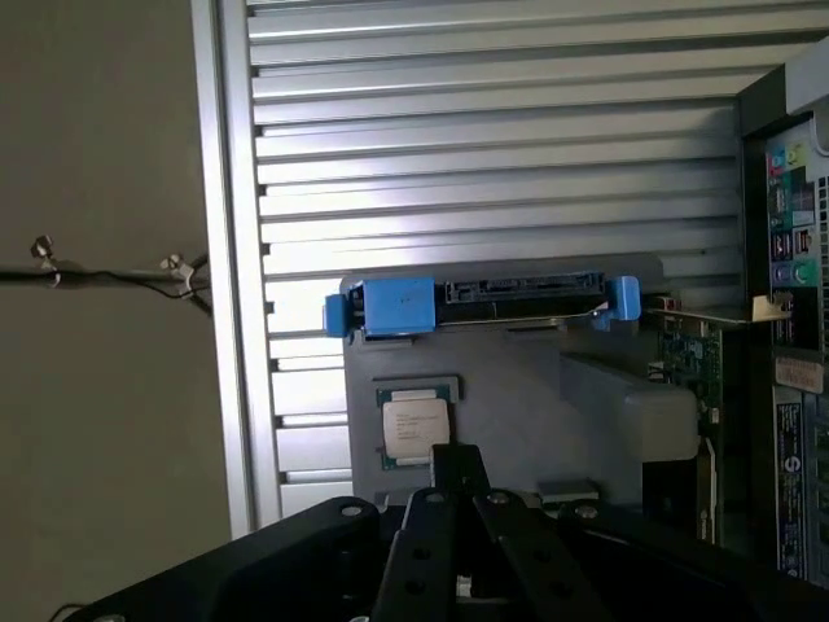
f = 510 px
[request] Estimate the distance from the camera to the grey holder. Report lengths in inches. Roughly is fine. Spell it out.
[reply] Thirteen inches
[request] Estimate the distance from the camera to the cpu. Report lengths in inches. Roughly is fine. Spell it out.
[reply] Thirteen inches
